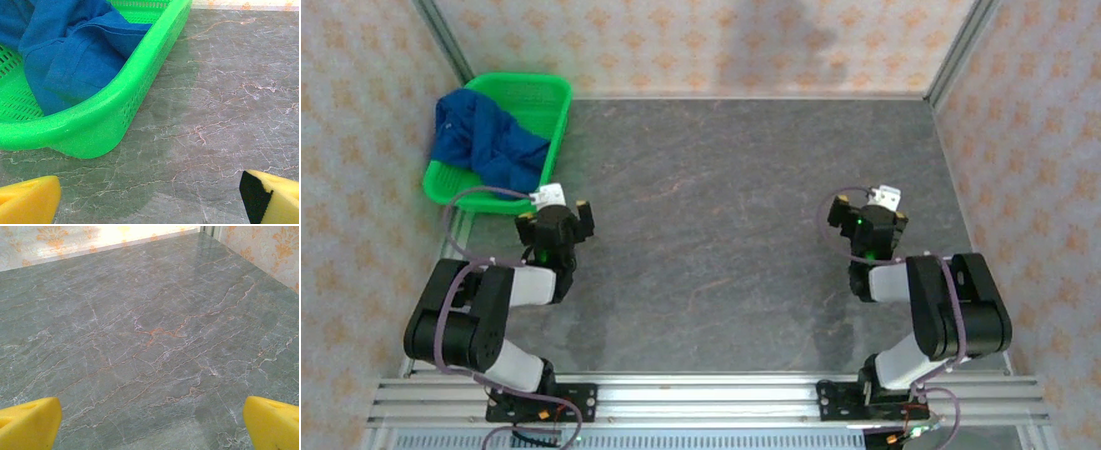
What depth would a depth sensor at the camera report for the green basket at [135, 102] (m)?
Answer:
0.186 meters
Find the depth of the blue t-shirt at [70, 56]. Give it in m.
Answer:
0.156 meters
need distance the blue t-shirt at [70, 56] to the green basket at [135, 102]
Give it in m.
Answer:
0.073 meters
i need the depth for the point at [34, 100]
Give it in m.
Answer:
0.232 meters
